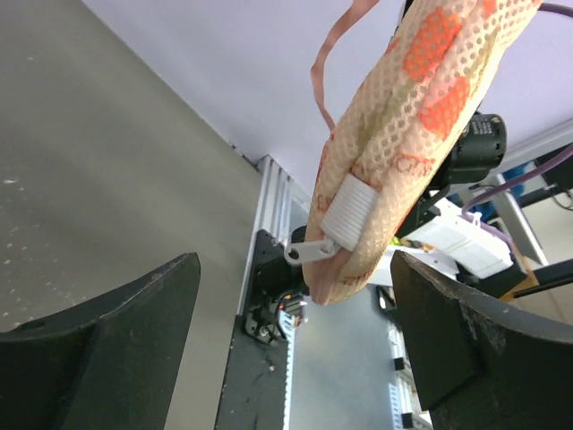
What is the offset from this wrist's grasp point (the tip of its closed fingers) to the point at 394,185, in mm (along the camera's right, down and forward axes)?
(35, -29, -29)

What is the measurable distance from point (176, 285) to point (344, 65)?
0.60 meters

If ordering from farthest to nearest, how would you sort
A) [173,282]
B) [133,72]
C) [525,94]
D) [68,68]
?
[525,94]
[133,72]
[68,68]
[173,282]

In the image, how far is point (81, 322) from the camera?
0.246 feet

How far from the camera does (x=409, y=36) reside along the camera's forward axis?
0.11 metres

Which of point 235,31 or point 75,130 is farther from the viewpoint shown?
point 235,31

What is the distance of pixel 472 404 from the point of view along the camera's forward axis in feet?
0.26

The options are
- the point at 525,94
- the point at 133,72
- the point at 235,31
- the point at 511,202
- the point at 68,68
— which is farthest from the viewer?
the point at 511,202

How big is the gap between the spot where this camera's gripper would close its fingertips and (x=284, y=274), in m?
0.39

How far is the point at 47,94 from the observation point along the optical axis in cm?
40.8

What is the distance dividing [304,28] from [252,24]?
0.09 m

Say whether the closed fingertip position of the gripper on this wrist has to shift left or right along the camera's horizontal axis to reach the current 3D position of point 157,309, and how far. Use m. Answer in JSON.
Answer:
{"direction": "left", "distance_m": 0.041}

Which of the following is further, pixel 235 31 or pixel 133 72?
pixel 235 31

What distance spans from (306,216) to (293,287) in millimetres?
314

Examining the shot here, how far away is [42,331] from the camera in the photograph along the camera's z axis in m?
0.07

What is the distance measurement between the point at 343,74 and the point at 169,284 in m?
0.61

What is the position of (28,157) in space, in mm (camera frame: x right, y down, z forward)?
(-273, -61, 359)

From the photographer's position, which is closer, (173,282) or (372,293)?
(173,282)

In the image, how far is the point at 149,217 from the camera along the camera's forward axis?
45.3 cm

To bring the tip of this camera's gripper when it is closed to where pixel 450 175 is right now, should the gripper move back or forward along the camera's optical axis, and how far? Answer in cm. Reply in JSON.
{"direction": "forward", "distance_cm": 21.0}

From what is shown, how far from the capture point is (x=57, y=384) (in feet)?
0.20

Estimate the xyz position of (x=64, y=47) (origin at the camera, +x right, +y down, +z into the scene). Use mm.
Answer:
(-299, -222, 457)

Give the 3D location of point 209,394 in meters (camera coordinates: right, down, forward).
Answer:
(-0.097, 0.214, 0.416)

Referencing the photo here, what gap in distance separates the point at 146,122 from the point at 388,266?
41.6 cm

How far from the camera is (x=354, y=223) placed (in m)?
0.13

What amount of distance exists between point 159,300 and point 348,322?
704 mm

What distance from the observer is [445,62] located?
0.357ft
